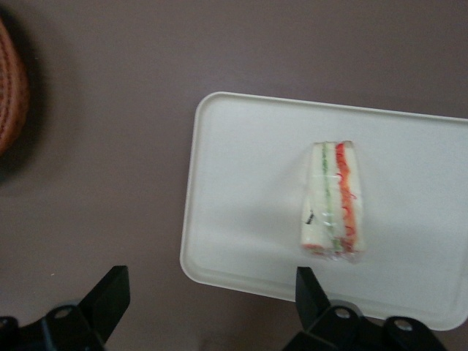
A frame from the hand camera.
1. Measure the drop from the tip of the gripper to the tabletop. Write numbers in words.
Twenty-three centimetres.
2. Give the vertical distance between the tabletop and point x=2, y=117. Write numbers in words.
Six centimetres.
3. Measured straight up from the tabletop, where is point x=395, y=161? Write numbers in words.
Zero centimetres.
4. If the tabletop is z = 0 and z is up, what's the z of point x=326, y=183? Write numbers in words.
Two centimetres.
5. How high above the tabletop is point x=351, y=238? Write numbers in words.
Four centimetres.
